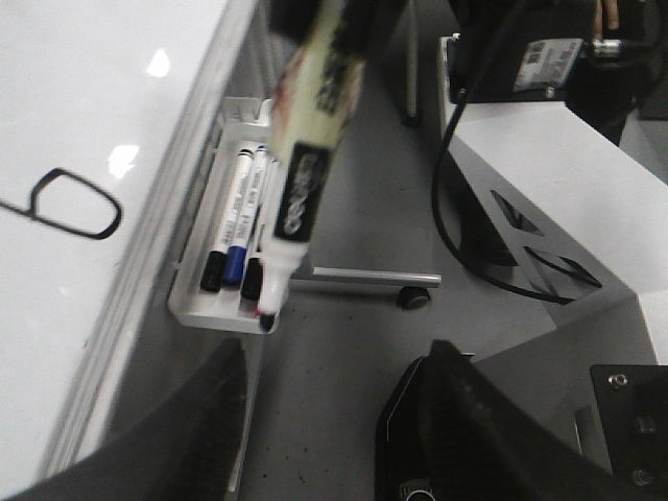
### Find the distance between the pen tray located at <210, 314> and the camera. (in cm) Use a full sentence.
In this image, the depth of the pen tray located at <210, 314> is roughly 40.8 centimetres.

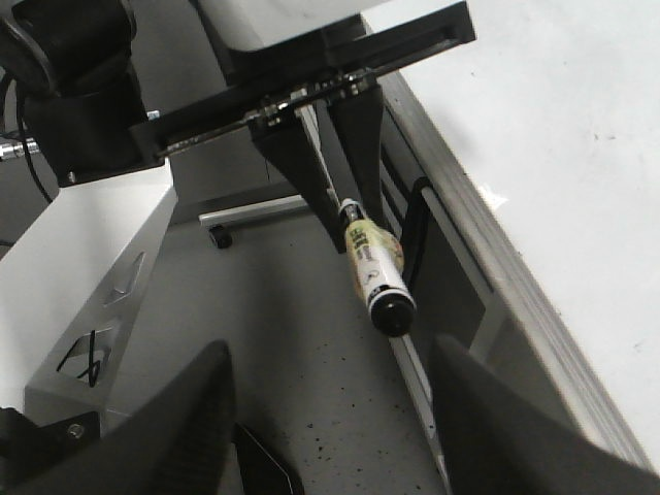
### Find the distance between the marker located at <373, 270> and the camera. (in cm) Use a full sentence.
In this image, the depth of the marker located at <373, 270> is roughly 17.3 centimetres.

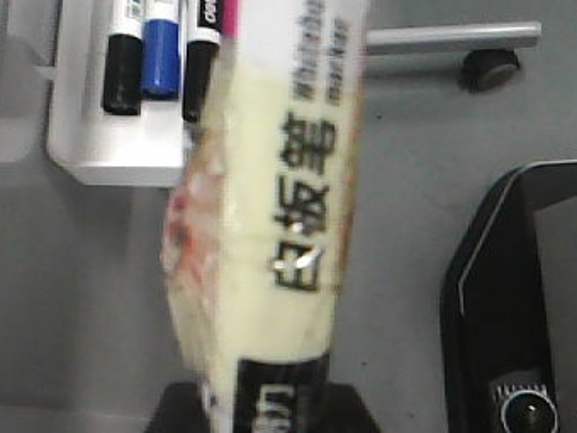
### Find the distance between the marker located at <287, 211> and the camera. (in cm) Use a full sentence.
In this image, the depth of the marker located at <287, 211> is roughly 8.7 centimetres.

